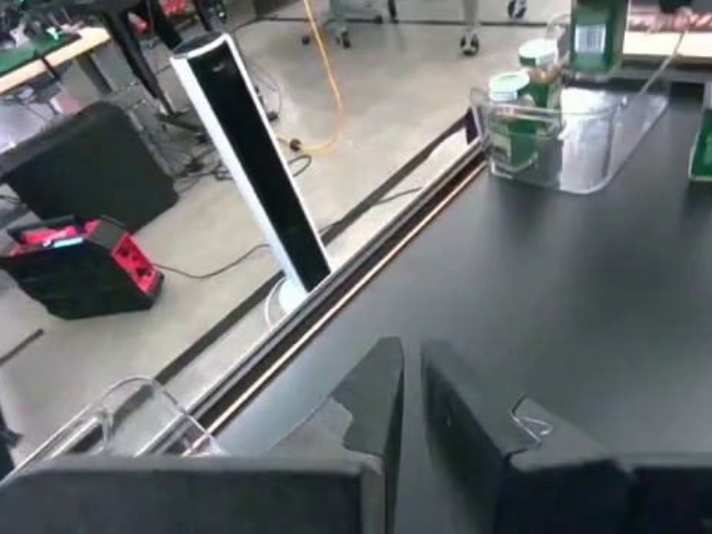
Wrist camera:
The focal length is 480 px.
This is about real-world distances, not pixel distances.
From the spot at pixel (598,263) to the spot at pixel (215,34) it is 1.13 m.
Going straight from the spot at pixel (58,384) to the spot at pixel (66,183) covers 0.93 m.
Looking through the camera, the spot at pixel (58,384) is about 1.86 m away.
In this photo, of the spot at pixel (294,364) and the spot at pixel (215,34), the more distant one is the spot at pixel (215,34).
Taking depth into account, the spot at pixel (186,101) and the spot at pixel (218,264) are 1.87 m apart.
